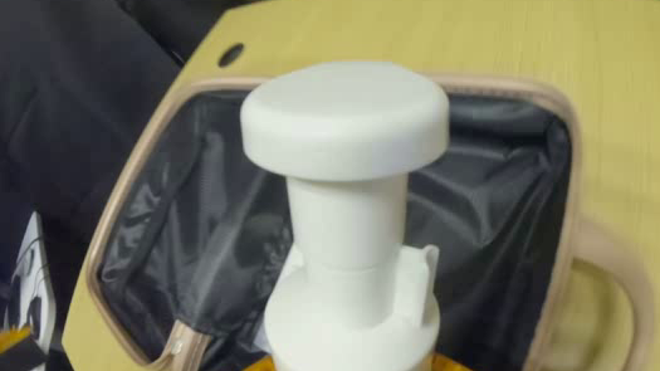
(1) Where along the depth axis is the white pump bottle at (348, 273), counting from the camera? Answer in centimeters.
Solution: I'd say 7.5 cm.
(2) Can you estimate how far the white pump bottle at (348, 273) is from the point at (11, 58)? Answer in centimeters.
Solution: Roughly 93.0 cm in a straight line.
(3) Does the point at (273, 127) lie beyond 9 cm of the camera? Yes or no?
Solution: No
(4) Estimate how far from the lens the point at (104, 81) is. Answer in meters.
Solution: Maybe 0.753 m.
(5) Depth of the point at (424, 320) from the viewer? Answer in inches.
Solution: I'd estimate 3.5 in.
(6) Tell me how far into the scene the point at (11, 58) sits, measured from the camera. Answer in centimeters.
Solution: 63.2 cm.
